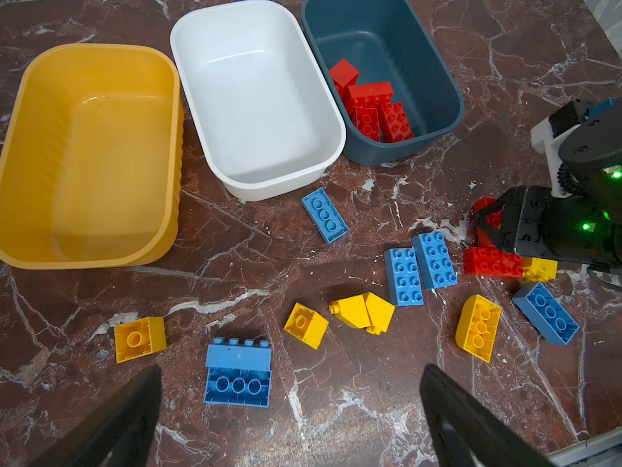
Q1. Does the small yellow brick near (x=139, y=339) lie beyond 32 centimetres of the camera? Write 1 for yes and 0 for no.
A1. 0

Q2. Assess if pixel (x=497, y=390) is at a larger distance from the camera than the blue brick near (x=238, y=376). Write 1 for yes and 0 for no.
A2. 1

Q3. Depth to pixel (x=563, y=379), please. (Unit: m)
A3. about 0.344 metres

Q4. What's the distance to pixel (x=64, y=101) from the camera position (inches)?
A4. about 11.9 inches

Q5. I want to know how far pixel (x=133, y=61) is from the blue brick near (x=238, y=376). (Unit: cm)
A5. about 36.4 centimetres

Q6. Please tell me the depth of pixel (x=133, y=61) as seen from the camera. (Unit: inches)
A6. about 11.9 inches

